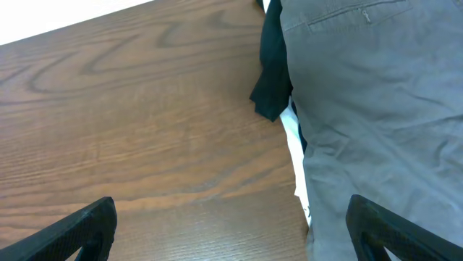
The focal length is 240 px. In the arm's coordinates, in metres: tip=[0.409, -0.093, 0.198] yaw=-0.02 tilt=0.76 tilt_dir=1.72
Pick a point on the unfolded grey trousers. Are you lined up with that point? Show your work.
Unfolded grey trousers: at (376, 109)
Where the gripper would land if lowered straight down: (256, 209)
Gap right in the picture ≈ 0.139 m
Gap up in the picture ≈ 0.107 m
Picture right, in the arm's axes = (cos(yaw), sin(yaw)) = (cos(-0.02), sin(-0.02)) = (1.000, -0.020)
Picture up, in the arm's axes = (-sin(yaw), cos(yaw)) = (0.020, 1.000)
Move = gap right * picture right + gap up * picture up = 0.139 * (1.000, -0.020) + 0.107 * (0.020, 1.000) = (0.141, 0.104) m
Goal = tip + move = (0.409, -0.093) + (0.141, 0.104) = (0.550, 0.011) m
Length of the move = sqrt(0.141^2 + 0.104^2) = 0.175 m
Lined up (within 0.02 m)? 0.175 >= 0.02, so no
